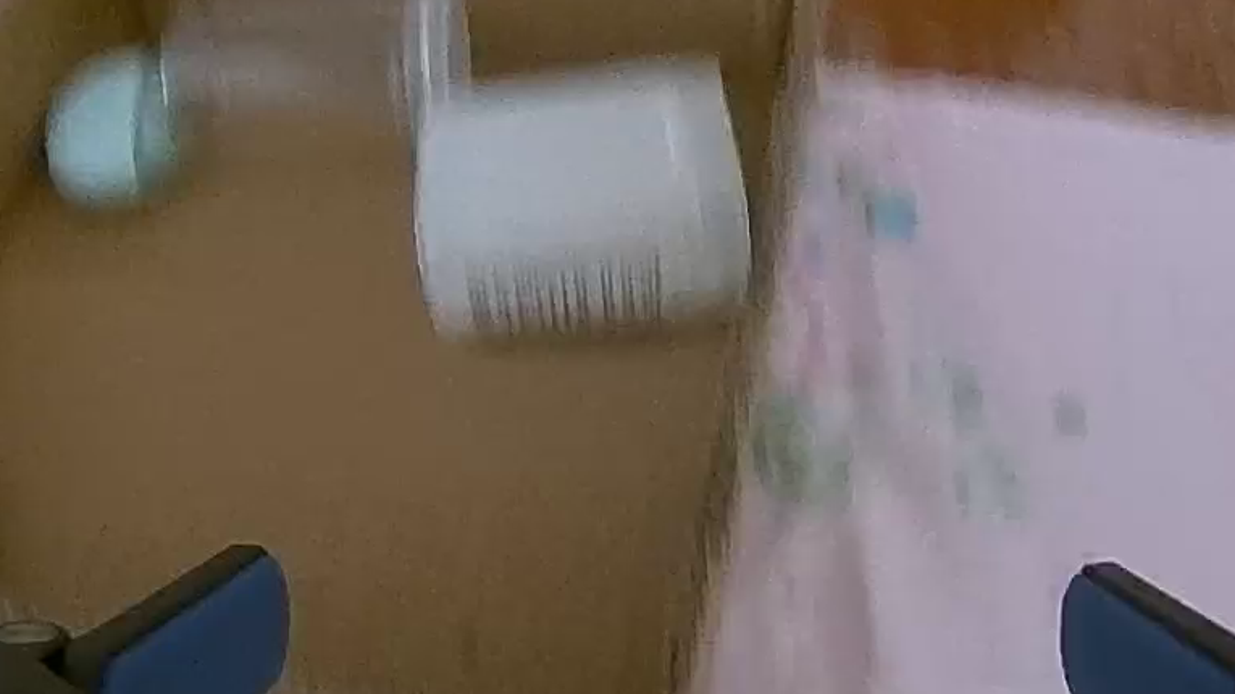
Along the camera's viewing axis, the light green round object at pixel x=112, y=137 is 0.341 meters out.
